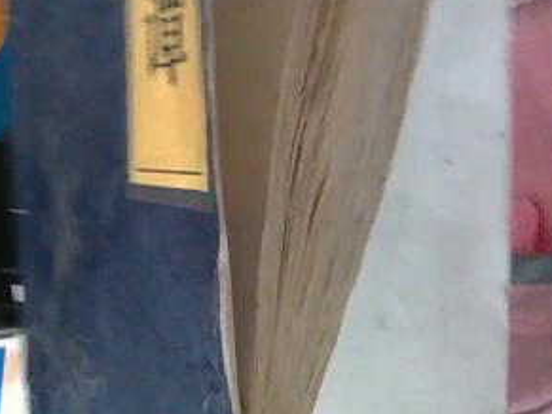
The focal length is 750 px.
Query: how far away is the surface at [2, 257] from the camera in this shot
A rough figure will do.
Result: approximately 22 cm
Query: I'd like to know which is nearer the camera: the surface at [10, 376] or the surface at [232, 308].
Result: the surface at [232, 308]
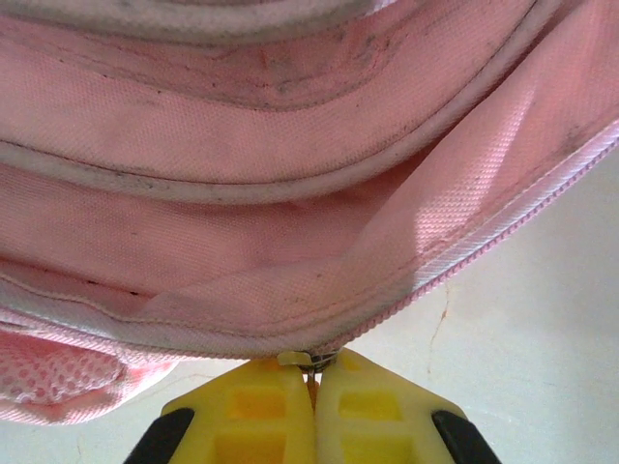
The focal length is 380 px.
Query: how far away is the surface at [102, 218] from the camera in this shot
A rough figure will do.
Result: approximately 10 cm
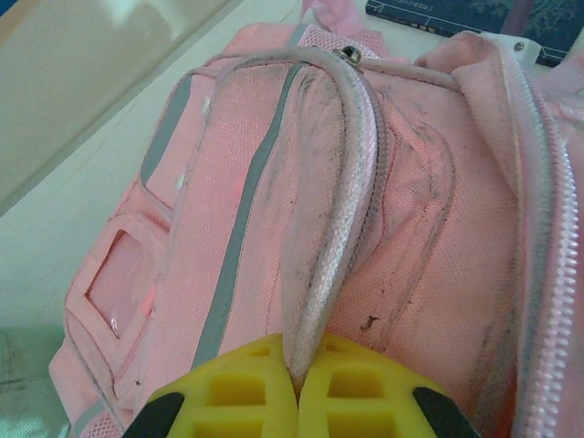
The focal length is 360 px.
Query: how far away is the surface at [398, 13] from the camera in this shot
A rough figure will do.
Result: approximately 34 cm
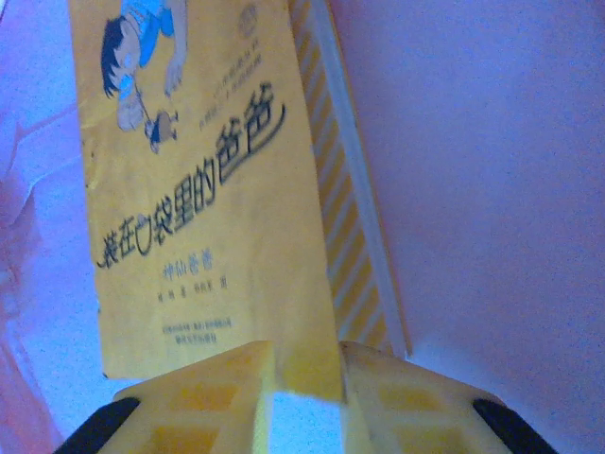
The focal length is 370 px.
Query: how far away is the surface at [484, 201] from the camera in this shot
A rough figure will do.
Result: approximately 9 cm
